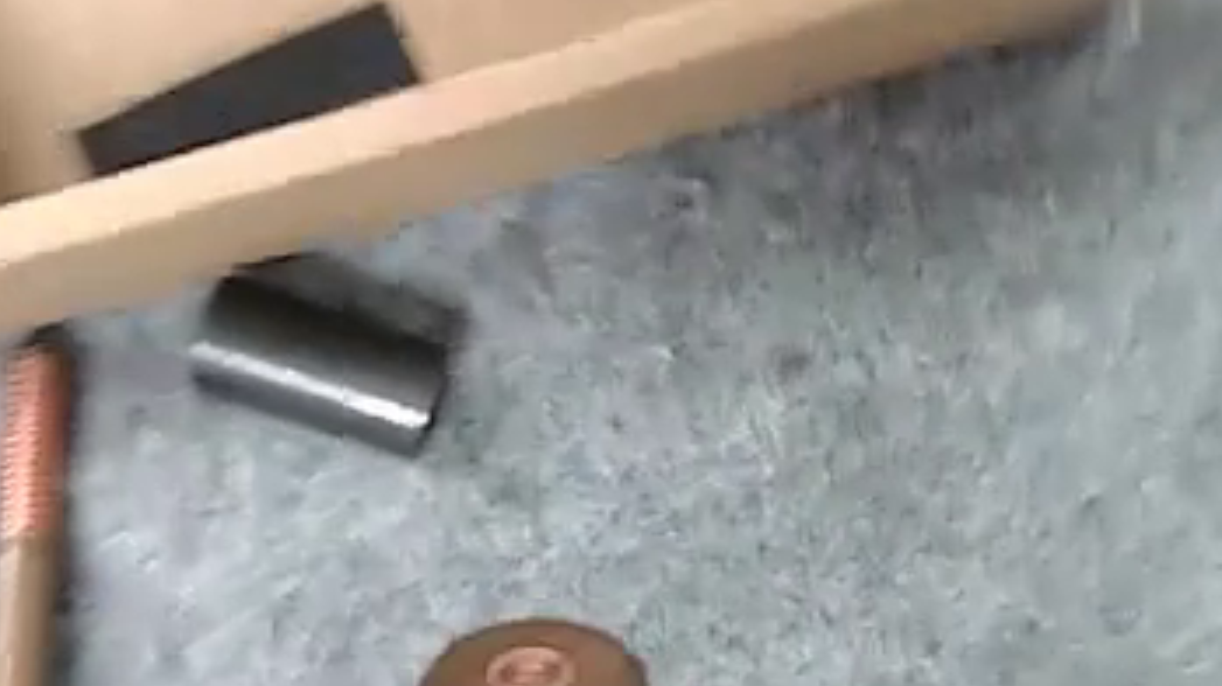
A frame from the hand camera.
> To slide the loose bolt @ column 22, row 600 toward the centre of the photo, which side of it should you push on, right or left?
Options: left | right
left
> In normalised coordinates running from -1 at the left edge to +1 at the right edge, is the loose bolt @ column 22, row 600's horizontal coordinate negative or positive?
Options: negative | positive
negative
